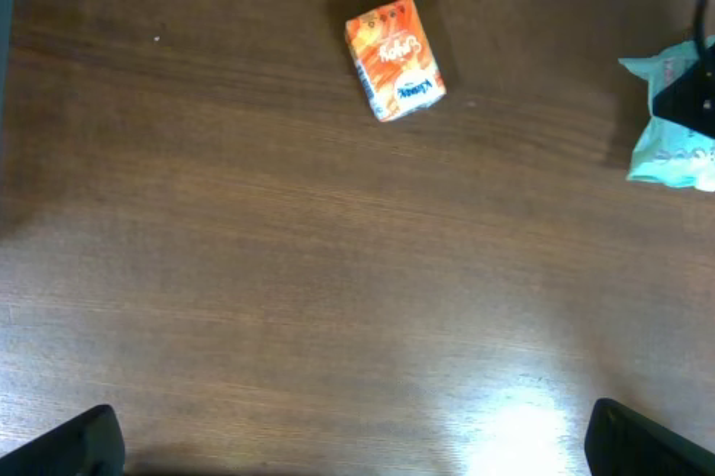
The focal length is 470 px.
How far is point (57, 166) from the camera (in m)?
0.34
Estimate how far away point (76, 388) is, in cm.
36.4
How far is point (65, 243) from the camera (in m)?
0.35
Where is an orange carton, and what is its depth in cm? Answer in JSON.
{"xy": [387, 41], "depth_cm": 34.0}
